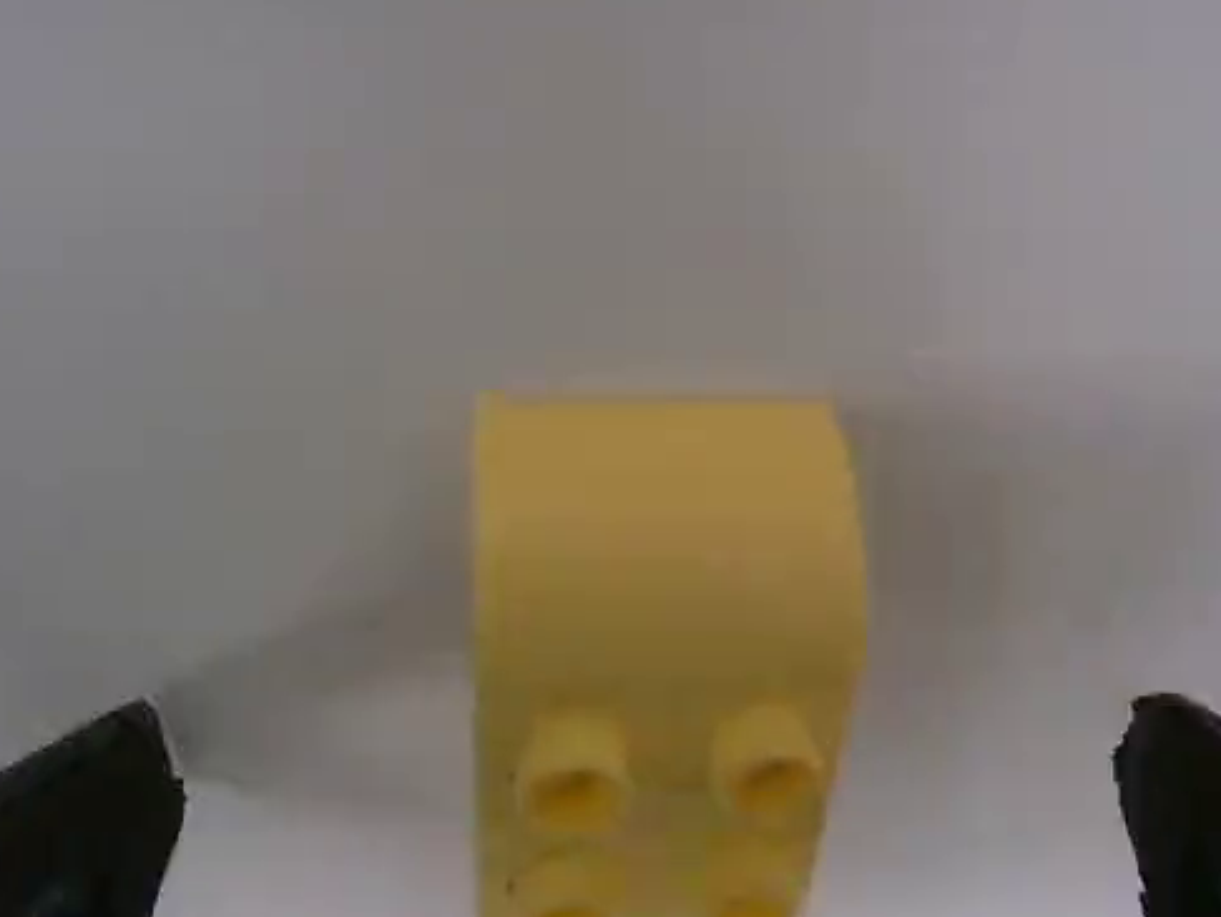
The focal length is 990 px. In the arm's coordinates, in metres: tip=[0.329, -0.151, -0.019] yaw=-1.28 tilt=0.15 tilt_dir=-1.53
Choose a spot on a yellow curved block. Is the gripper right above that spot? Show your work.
Yellow curved block: pixel (674, 644)
Going straight down, the gripper lands at: (652, 754)
Gap right in the picture ≈ 0.001 m
Gap up in the picture ≈ 0.023 m
Picture right, in the arm's axes = (cos(yaw), sin(yaw)) = (cos(-1.28), sin(-1.28)) = (0.287, -0.958)
Picture up, in the arm's axes = (-sin(yaw), cos(yaw)) = (0.958, 0.287)
Move = gap right × picture right + gap up × picture up = 0.001 × (0.287, -0.958) + 0.023 × (0.958, 0.287) = (0.022, 0.006) m
New position = tip + move = (0.329, -0.151) + (0.022, 0.006) = (0.351, -0.145) m
Distance to move = √(0.022² + 0.006²) = 0.023 m
Lined up (within 0.02 m)? 0.023 ≥ 0.02, so no
